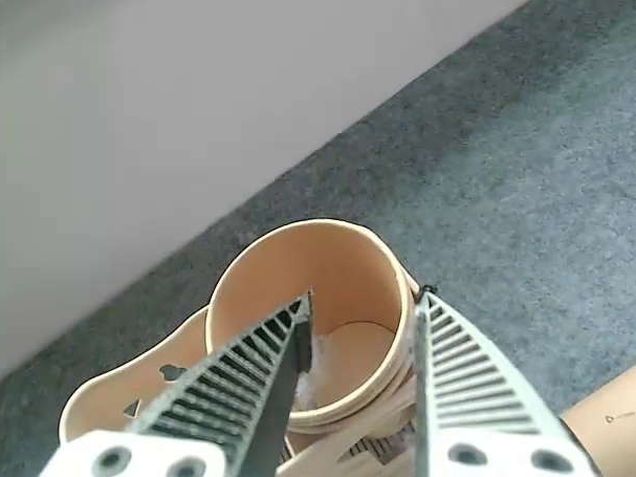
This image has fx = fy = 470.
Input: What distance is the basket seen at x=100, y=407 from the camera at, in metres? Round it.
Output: Maybe 0.20 metres.
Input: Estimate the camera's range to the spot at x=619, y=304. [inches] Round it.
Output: 12 inches from the camera.
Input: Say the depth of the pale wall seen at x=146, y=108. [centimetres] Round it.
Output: 35 centimetres or so.
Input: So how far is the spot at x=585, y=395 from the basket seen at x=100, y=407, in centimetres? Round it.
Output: roughly 27 centimetres
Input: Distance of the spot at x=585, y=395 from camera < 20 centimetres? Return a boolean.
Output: false
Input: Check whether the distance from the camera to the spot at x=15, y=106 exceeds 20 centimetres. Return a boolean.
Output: true
